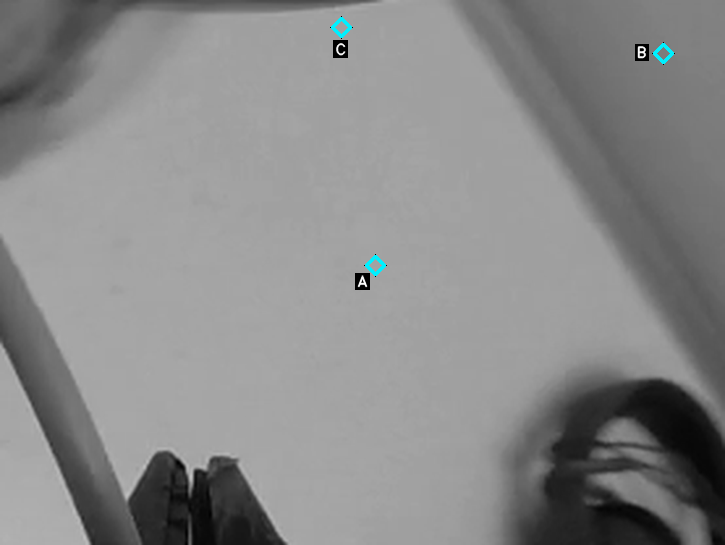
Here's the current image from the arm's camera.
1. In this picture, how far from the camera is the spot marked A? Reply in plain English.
That's 0.549 m.
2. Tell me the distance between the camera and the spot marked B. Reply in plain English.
Approximately 0.661 m.
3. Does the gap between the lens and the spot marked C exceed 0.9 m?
No.
